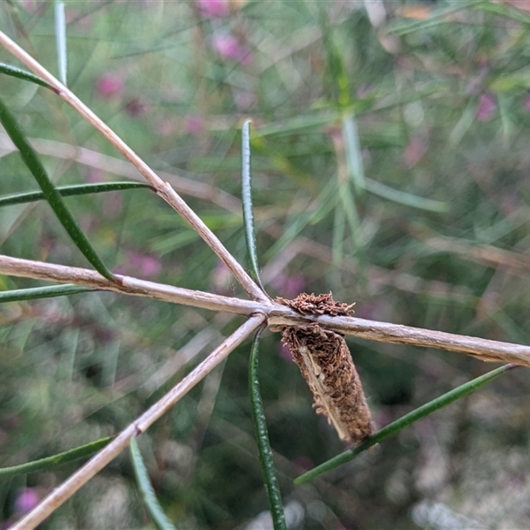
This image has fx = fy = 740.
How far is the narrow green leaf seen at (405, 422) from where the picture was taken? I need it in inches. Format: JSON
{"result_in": 3}

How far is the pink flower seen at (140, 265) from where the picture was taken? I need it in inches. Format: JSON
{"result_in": 7}

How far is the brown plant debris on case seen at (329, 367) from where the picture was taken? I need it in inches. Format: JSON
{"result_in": 3}

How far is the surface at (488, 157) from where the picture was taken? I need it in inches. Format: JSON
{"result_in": 7}

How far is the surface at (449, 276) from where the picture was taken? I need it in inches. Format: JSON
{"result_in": 7}

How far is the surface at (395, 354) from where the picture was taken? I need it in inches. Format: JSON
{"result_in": 7}

